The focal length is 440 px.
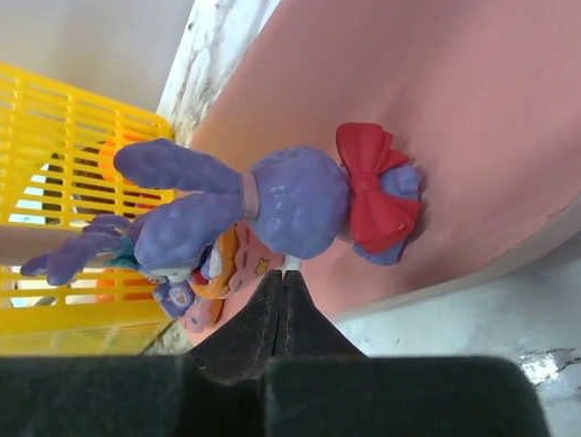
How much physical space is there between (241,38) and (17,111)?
24.0cm

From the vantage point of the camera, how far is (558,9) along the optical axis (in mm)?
109

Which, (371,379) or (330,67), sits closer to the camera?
(371,379)

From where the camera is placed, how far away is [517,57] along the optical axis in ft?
0.387

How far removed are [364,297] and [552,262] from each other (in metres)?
0.065

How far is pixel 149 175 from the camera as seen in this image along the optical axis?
121 millimetres

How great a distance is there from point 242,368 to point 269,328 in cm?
2.2

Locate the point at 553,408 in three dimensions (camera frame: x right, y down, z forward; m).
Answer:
(0.079, 0.057, 0.128)

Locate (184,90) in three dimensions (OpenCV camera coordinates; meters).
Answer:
(-0.127, -0.153, 0.530)

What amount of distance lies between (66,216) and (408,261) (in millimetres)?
373

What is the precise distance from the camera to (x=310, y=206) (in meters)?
0.126

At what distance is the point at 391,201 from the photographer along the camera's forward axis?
0.440ft

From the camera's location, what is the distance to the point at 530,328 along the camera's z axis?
0.137 meters

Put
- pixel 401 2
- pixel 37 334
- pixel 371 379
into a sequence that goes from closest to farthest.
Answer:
pixel 371 379 < pixel 401 2 < pixel 37 334

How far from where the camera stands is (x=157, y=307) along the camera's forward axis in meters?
0.437

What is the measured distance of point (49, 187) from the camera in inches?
16.56

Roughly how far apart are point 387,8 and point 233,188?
0.325 ft

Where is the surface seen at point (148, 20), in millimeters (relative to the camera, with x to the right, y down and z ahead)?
(-174, -242, 543)

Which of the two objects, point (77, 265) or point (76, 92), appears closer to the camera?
point (77, 265)

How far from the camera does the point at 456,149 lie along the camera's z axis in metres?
0.134

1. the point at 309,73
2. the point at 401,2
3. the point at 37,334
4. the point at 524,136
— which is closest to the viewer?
the point at 524,136

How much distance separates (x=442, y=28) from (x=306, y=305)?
10.2 cm
